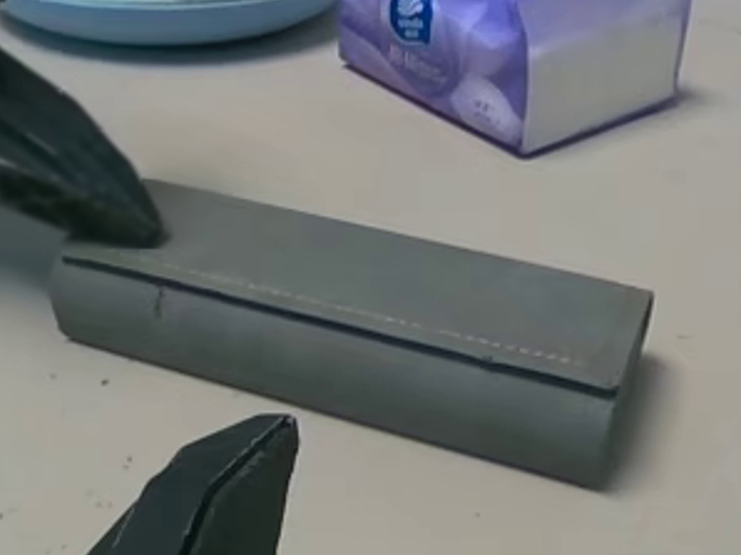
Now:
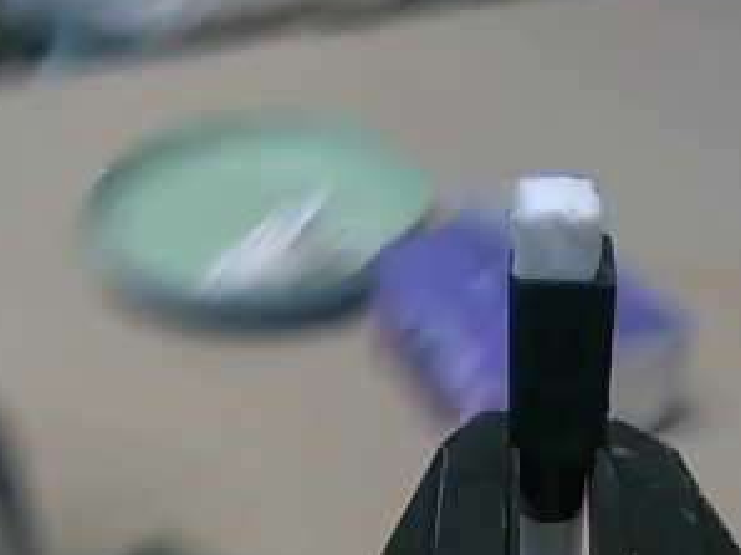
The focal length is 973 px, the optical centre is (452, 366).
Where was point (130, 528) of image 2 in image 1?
hidden
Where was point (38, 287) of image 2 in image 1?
out of view
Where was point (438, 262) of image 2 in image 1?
out of view
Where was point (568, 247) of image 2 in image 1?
moved
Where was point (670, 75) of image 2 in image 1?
out of view
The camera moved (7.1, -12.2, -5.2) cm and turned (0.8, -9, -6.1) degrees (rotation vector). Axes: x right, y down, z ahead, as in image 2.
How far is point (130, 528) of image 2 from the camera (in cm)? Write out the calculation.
Same point in image 1: hidden, so can't triangulate
Estimated depth ≈ 38.5 cm
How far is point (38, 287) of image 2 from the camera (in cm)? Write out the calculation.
Same point in image 1: out of view, so can't triangulate
Estimated depth ≈ 51.1 cm
